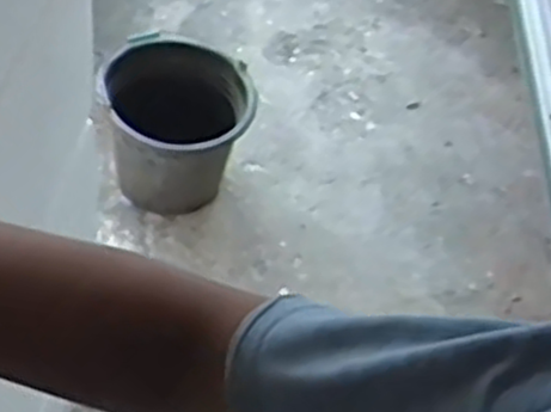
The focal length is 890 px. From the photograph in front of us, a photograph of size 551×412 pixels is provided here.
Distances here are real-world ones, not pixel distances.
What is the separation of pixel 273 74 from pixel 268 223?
1.879 ft

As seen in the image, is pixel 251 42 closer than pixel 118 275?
No

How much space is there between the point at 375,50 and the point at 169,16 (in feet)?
1.91

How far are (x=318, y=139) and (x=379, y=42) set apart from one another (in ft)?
1.55

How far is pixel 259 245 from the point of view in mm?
1914

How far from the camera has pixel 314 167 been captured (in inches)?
83.38

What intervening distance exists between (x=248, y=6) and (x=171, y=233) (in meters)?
0.89

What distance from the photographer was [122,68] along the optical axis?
1.92 meters

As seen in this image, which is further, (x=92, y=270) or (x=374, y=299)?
(x=374, y=299)

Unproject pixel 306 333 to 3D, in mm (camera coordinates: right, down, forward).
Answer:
(11, 48, 347)

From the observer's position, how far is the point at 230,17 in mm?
2450

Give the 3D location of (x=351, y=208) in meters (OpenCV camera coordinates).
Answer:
(0.171, 0.003, 2.070)

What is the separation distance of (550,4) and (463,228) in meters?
0.54

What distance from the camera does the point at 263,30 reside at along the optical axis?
251.5 centimetres

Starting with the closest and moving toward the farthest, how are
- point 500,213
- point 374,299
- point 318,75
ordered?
point 374,299
point 500,213
point 318,75

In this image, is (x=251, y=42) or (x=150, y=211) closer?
(x=150, y=211)

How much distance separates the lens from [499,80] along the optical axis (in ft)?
8.01

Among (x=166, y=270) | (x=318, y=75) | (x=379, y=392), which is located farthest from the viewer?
(x=318, y=75)

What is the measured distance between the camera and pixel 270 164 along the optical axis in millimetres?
2143

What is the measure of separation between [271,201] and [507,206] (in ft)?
1.75

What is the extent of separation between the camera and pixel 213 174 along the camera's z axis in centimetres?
194.4

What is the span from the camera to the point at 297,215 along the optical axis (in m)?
2.02

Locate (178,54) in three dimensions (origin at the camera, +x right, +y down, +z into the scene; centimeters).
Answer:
(-21.1, -33.2, 193.1)
